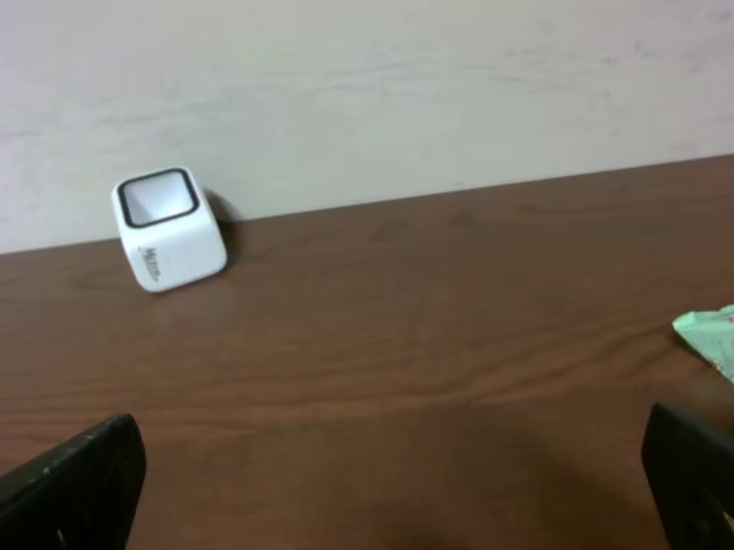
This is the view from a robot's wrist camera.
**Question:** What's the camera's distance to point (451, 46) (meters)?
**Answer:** about 0.524 m

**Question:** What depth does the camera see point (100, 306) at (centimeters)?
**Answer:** about 49.3 cm

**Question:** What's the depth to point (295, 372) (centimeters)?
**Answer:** about 36.7 cm

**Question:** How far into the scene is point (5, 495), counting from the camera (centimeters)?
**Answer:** about 6.7 cm

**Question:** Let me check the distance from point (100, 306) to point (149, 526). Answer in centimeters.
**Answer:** about 28.0 cm

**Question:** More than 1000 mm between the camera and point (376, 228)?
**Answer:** no

